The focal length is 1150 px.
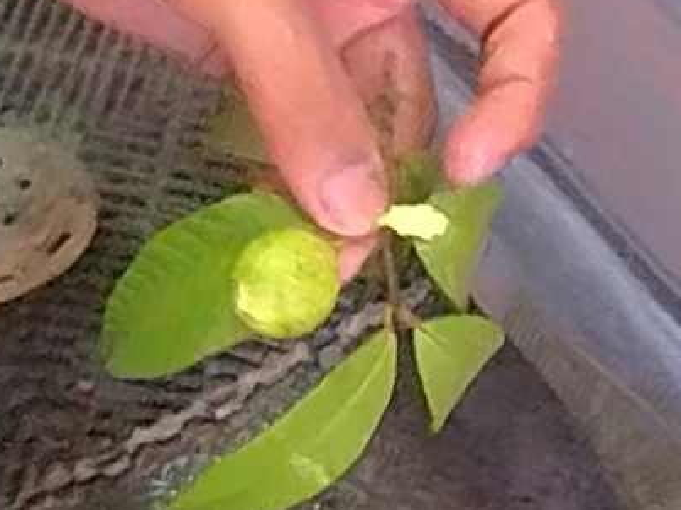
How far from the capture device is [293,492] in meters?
0.26

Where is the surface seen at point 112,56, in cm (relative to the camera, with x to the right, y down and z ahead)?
(-15.3, -13.2, 77.9)

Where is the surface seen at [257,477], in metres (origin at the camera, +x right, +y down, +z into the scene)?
(-0.019, 0.051, 0.261)

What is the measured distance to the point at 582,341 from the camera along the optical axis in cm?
47.3

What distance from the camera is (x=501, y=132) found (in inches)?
10.02

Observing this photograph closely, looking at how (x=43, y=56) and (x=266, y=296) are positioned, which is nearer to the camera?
(x=266, y=296)

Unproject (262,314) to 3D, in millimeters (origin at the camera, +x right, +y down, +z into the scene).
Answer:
(-16, 12, 235)

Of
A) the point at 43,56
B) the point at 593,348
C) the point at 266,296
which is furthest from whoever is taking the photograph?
the point at 43,56

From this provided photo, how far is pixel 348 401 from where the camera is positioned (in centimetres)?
25.1

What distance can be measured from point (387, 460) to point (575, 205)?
11.41 inches

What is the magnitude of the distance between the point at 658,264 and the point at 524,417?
317 millimetres

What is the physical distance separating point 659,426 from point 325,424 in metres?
0.25

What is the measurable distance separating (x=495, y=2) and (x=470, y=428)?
46.1cm

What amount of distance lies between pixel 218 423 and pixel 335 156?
0.46m

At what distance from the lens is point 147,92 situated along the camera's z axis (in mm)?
768

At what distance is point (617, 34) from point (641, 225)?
0.07 m

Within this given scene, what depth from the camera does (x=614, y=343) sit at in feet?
1.49

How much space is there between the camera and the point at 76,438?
667mm

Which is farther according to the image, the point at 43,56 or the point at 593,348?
the point at 43,56

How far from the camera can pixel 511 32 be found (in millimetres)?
264

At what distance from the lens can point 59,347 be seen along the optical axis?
27.01 inches

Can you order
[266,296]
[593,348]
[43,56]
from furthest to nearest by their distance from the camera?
[43,56] > [593,348] > [266,296]
